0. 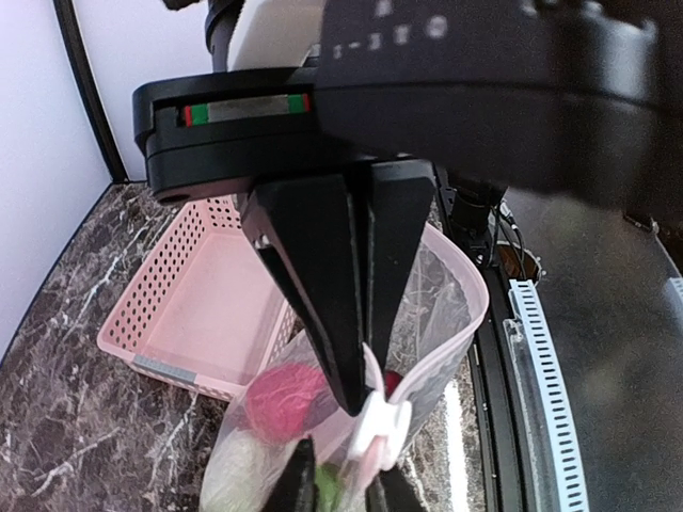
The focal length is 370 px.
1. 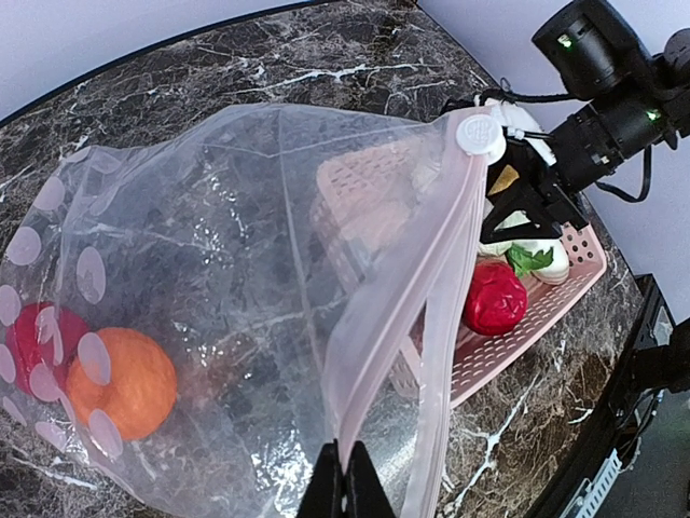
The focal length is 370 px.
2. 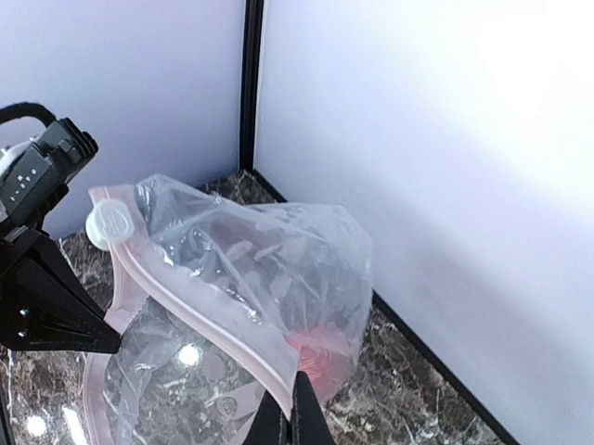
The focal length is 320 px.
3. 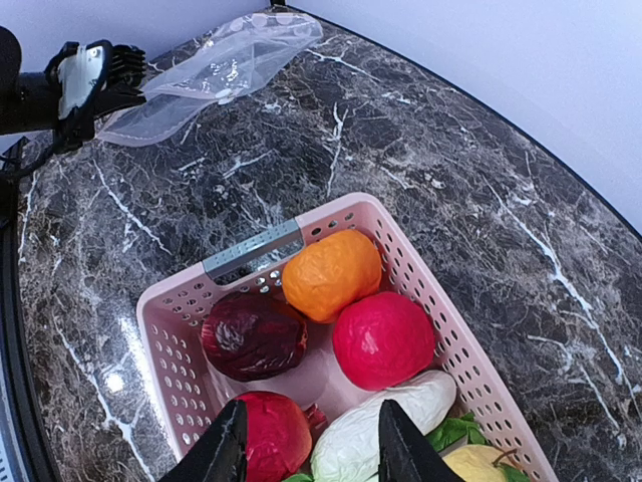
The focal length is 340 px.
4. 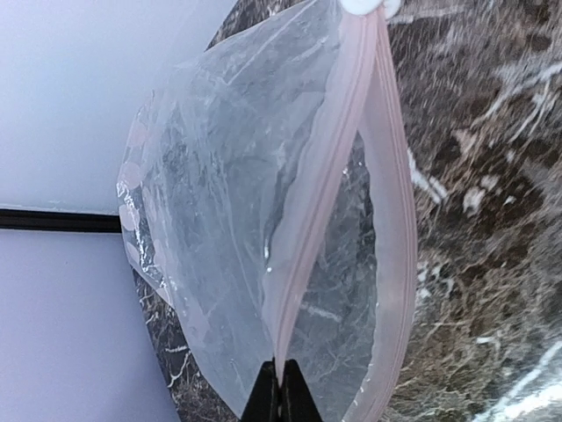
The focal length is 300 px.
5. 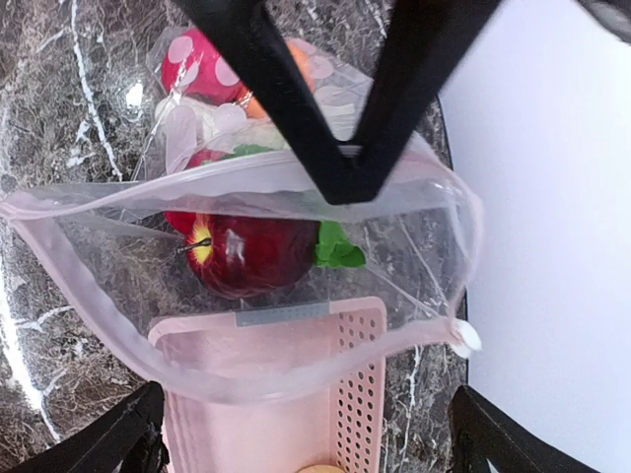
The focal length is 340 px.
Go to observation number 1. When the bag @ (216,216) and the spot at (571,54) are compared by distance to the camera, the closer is the spot at (571,54).
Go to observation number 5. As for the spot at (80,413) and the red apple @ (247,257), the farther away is the spot at (80,413).
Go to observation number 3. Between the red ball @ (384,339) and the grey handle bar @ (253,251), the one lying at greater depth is the grey handle bar.
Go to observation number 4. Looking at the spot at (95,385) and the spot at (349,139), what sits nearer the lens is the spot at (349,139).
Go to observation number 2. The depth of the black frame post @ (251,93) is 73.4 cm.
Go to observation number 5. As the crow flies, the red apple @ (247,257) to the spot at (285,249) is 2.2 cm.
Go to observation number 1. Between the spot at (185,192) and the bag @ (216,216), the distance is 3.8 cm.
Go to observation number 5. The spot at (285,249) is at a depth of 19.7 cm.
